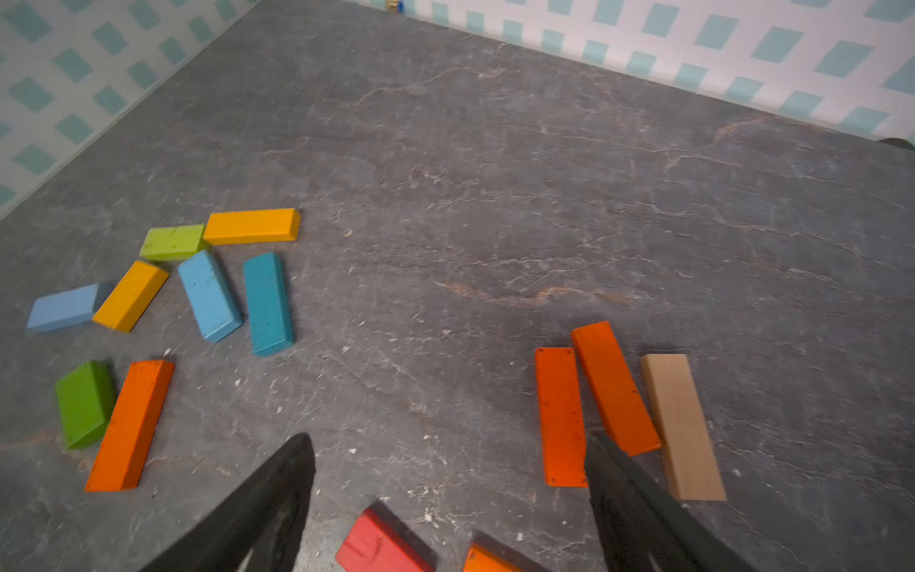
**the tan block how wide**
1.4in

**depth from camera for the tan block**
9.0in

